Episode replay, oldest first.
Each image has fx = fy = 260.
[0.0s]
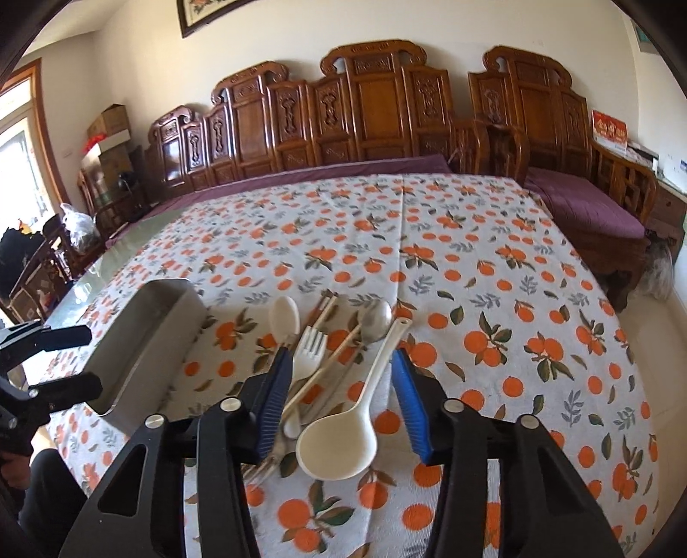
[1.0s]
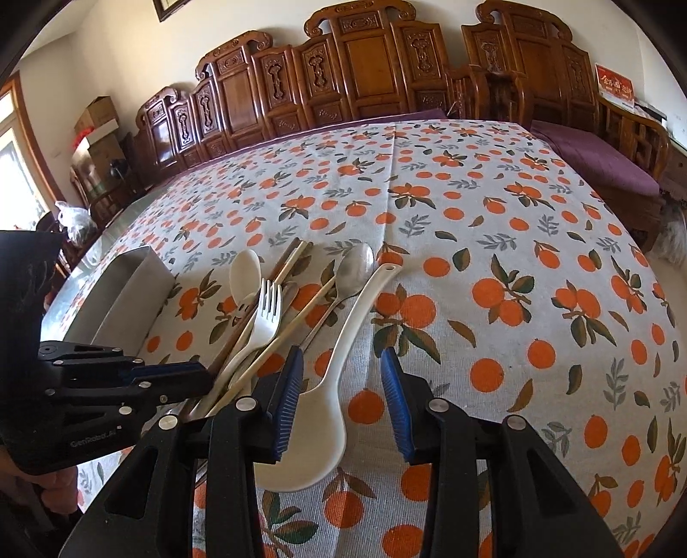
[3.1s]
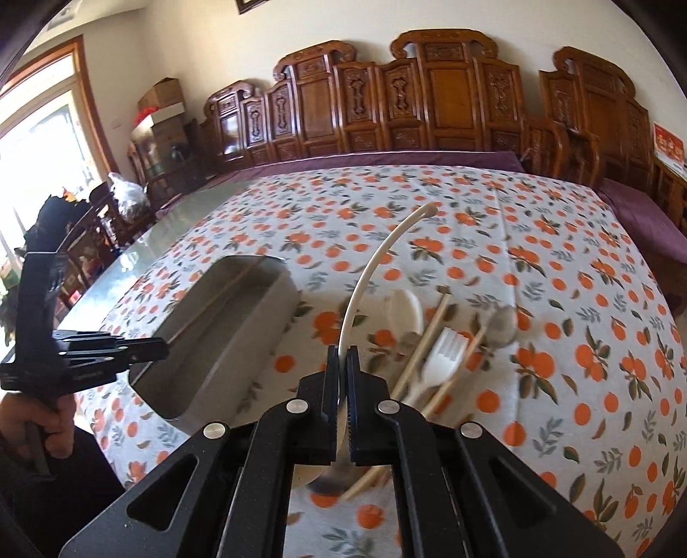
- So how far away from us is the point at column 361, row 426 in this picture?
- 2.9 inches
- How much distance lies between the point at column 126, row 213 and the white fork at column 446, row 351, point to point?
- 82.8 inches
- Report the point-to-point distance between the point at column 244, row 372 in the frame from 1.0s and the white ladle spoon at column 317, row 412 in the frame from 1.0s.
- 2.3 inches
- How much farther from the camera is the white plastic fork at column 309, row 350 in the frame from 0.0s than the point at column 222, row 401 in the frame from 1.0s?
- 3.2 inches
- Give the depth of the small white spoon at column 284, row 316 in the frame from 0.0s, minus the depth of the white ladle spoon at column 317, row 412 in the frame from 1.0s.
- 5.9 inches
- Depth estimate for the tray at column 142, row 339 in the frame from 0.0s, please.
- 12.1 inches
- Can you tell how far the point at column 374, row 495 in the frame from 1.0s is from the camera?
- 4.1 inches
